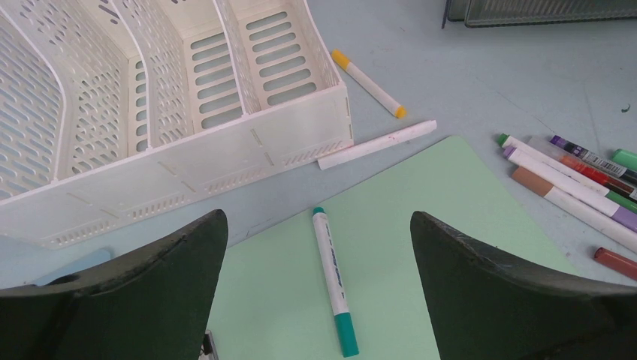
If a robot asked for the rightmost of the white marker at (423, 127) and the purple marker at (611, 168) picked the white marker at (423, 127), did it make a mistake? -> Yes
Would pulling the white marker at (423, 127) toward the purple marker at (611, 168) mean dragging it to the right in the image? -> Yes
